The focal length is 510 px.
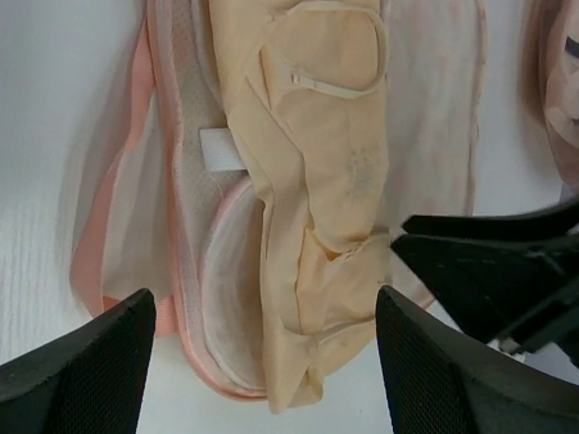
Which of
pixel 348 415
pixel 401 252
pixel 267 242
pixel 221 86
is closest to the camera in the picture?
pixel 221 86

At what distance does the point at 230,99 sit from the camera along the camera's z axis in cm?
24.6

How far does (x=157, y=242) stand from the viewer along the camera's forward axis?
265mm

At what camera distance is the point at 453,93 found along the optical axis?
18.38 inches

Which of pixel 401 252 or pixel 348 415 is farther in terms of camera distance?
pixel 348 415

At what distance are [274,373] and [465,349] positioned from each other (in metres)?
0.197

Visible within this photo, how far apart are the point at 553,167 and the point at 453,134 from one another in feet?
0.995

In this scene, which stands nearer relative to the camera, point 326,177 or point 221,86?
point 221,86

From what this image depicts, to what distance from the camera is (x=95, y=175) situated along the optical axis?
9.26 inches

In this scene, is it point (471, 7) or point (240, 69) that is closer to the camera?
point (240, 69)

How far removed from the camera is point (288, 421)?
371 mm

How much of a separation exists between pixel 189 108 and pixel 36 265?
10.4cm

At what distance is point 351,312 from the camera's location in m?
0.346

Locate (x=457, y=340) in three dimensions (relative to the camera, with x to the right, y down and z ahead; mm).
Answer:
(34, 25, 103)

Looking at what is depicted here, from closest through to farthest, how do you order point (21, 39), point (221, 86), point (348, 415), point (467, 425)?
point (467, 425) → point (21, 39) → point (221, 86) → point (348, 415)

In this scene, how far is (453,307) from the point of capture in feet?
1.006

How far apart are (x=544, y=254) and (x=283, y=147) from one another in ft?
0.501

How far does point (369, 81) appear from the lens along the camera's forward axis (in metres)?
0.314

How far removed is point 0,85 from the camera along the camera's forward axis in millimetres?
200

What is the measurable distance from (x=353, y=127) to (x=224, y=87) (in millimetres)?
97

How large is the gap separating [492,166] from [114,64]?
1.443ft

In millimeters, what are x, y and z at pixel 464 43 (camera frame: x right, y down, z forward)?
(158, -158, 467)

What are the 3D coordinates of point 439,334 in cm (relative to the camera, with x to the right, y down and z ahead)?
(3.1, 2.5, 10.6)
